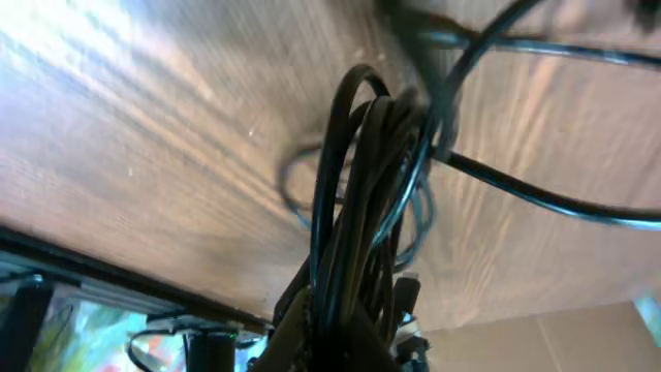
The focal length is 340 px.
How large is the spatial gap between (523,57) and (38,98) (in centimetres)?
22.5

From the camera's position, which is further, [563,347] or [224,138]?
[563,347]

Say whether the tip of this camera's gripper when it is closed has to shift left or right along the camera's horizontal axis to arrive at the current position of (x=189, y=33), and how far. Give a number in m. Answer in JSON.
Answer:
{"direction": "left", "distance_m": 0.055}

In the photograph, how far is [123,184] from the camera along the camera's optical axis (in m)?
0.212

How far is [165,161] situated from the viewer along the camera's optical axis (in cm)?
19.7

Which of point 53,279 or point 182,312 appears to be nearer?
point 53,279

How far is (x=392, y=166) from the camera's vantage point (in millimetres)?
83

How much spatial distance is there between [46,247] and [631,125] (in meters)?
0.426

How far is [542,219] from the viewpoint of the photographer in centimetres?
32.0

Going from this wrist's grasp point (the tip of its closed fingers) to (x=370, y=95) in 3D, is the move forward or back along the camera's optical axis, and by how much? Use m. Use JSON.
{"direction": "forward", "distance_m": 0.072}

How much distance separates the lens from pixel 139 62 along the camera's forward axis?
0.461ft

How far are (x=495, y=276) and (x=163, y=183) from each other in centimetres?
44.9

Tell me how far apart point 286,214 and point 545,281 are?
0.489 metres

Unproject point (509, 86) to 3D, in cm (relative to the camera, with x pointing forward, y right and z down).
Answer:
(17.1, 9.1, -5.1)

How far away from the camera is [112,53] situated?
136 millimetres

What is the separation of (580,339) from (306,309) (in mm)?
991

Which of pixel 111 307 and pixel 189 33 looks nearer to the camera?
pixel 189 33

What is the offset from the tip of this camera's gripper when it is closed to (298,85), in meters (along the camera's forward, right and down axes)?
(0.064, -0.015, -0.082)

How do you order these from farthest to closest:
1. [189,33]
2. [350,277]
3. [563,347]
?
1. [563,347]
2. [189,33]
3. [350,277]

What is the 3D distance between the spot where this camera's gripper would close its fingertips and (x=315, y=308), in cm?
2.3

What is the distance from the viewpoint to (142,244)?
0.285 m

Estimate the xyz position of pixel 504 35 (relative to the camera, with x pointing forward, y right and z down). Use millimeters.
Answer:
(146, 76, -66)

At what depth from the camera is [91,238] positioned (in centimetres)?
26.7

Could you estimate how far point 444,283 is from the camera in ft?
1.584

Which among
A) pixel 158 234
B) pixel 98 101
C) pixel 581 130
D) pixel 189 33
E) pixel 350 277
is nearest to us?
pixel 350 277

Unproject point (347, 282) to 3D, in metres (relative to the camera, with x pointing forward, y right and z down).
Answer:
(0.071, 0.003, 0.020)

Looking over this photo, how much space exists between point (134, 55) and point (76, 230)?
0.186 meters
